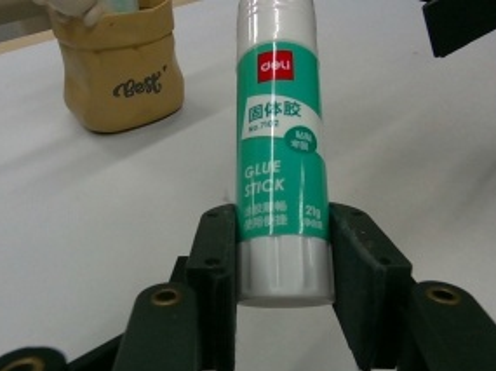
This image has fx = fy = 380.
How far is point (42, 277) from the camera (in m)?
0.182
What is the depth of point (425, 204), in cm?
22.0
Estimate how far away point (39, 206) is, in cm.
21.8
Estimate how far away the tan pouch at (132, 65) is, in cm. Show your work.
Actual span ≈ 7.4 cm
Endpoints: (65, 75), (177, 59)
Span in the image = √((177 - 65)² + (75 - 59)²) = 113 px
Distance from the camera = focal length · actual span / span in the image = 380 · 7.4 / 113 = 24.9 cm
